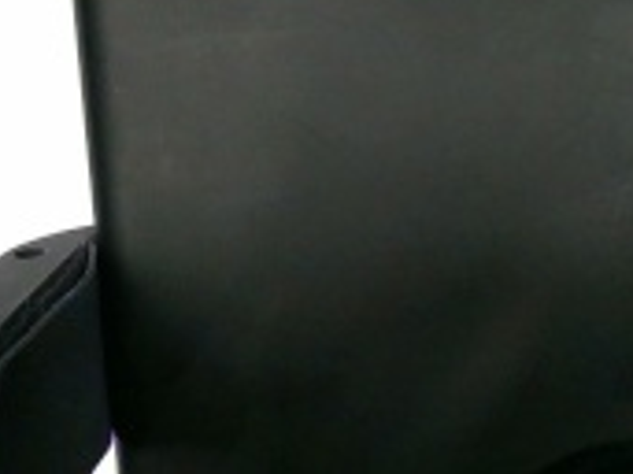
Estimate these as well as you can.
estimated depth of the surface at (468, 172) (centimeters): 7.7
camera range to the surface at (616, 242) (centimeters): 7.8
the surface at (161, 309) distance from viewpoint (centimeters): 8.1
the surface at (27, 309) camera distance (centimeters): 7.5
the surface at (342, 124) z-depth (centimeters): 7.6
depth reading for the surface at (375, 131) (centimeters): 7.6
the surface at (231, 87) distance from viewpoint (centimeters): 7.7
